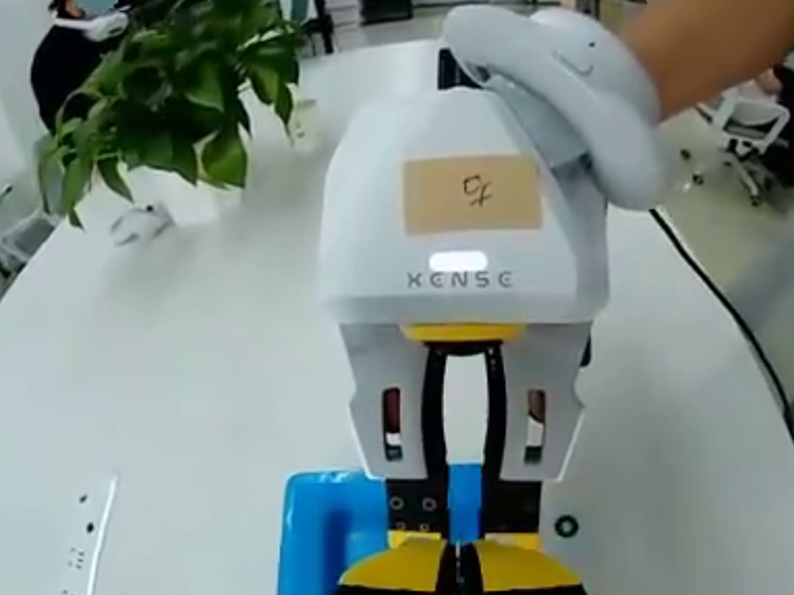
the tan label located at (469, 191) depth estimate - 8 centimetres
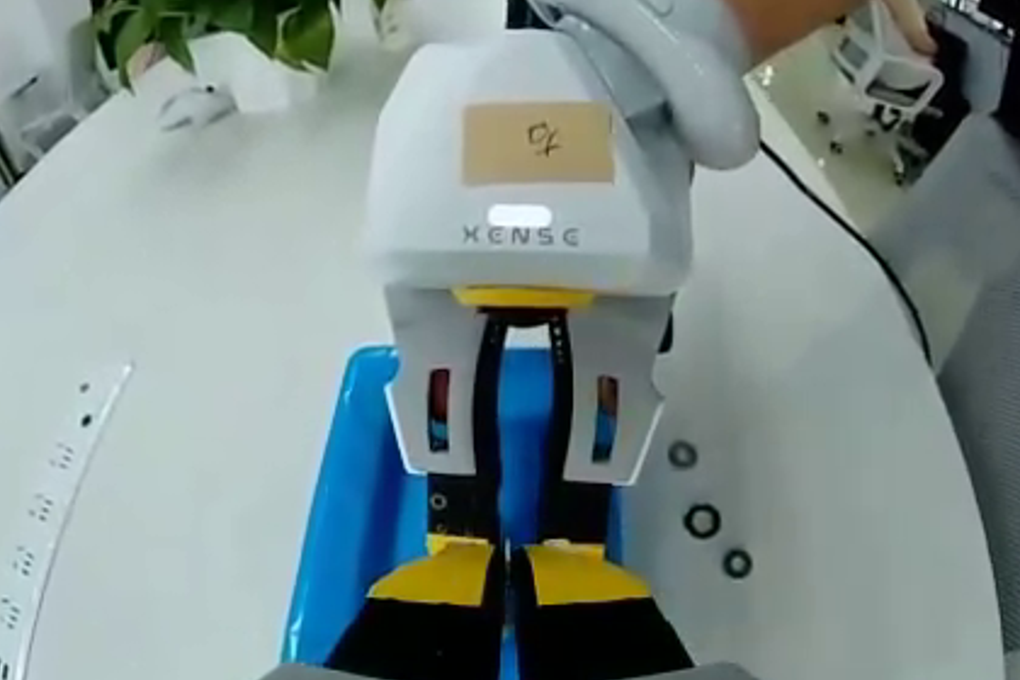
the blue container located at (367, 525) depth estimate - 22 centimetres
